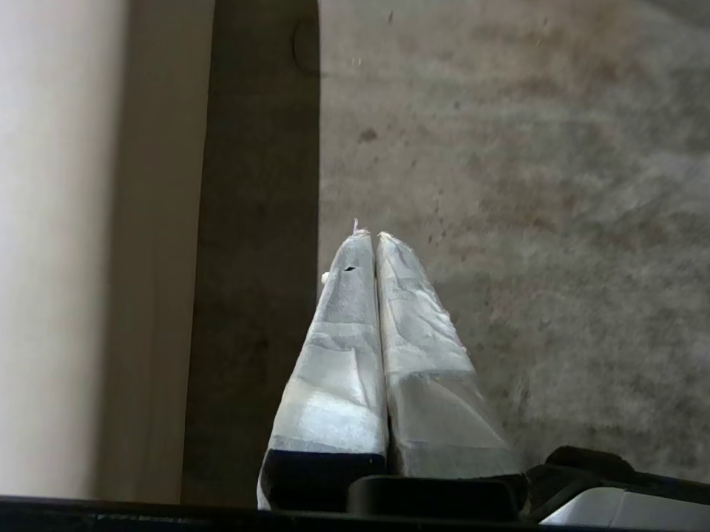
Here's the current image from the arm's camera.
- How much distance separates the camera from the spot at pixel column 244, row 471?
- about 58.6 centimeters
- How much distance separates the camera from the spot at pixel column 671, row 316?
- about 68.5 centimeters
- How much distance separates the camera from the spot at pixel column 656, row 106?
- about 74.5 centimeters
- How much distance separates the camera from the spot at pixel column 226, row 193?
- about 64.8 centimeters
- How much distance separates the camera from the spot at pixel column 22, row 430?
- about 18.5 centimeters
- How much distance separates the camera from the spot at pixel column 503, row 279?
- about 66.9 centimeters
